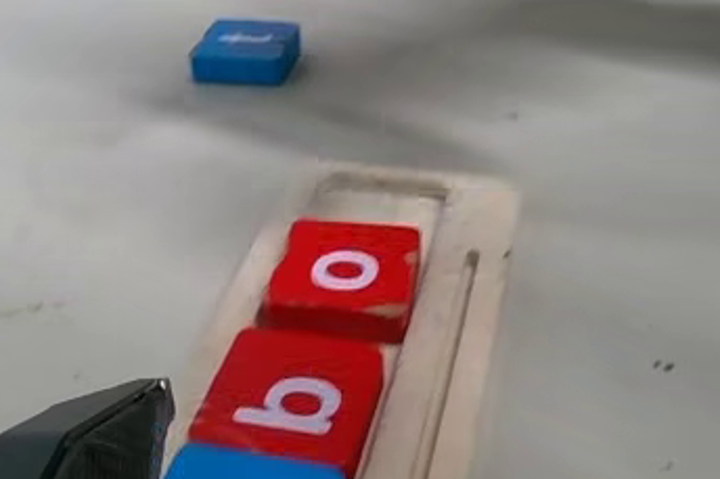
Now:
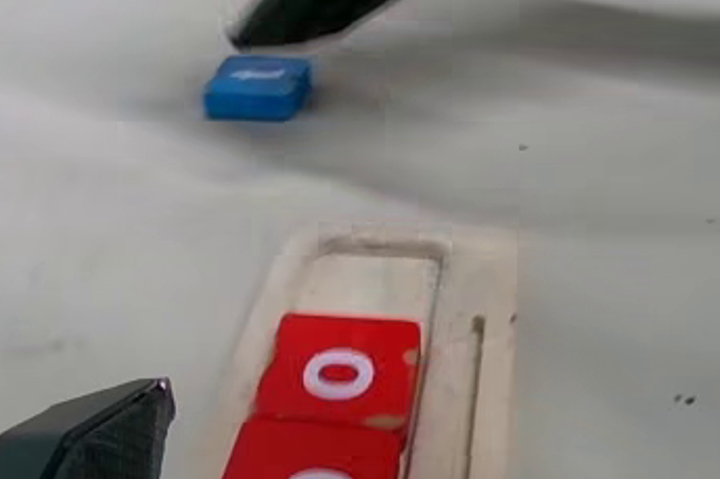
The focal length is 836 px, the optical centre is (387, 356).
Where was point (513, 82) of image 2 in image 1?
[506, 54]
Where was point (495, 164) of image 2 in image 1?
[484, 135]
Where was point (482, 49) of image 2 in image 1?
[476, 20]
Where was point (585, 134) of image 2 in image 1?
[576, 107]
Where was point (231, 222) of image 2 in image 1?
[217, 188]
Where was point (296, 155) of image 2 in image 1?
[284, 123]
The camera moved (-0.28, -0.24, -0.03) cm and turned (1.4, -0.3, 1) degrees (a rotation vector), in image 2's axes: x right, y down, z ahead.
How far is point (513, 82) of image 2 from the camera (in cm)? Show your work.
In image 1: (506, 54)
Lens distortion: small
Corrected for the turn = (506, 54) rotated by (-1.4, 0.3, -1) degrees = (504, 75)
Parallax in x = 504 - 513 = -9 px, too small to triangulate
Depth by eye ≈ 26.3 cm
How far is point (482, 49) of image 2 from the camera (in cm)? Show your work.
In image 1: (476, 20)
Lens distortion: small
Corrected for the turn = (476, 20) rotated by (-1.4, 0.3, -1) degrees = (474, 42)
Parallax in x = 474 - 482 = -8 px, too small to triangulate
Depth by eye ≈ 28.1 cm
